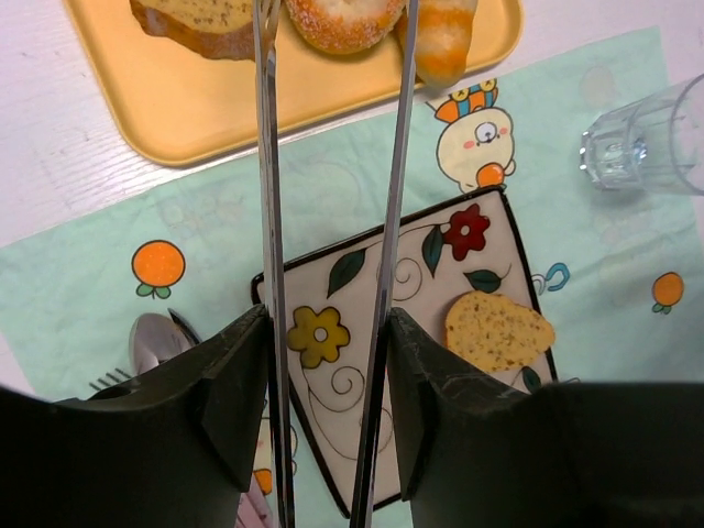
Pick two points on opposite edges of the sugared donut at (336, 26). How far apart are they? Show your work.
Actual size ~ 6.4 cm
Edge pixels: (296, 27), (393, 27)
Size in pixels = 393 - 296 = 97 px
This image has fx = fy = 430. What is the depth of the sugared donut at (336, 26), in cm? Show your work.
Depth = focal length * actual size / size in pixels = 430 * 6.4 / 97 = 28.4 cm
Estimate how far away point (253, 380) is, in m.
0.121
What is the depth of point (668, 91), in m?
0.298
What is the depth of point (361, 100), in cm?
31.8
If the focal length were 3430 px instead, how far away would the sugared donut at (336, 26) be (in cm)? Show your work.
Depth = focal length * actual size / size in pixels = 3430 * 6.4 / 97 = 226.3 cm
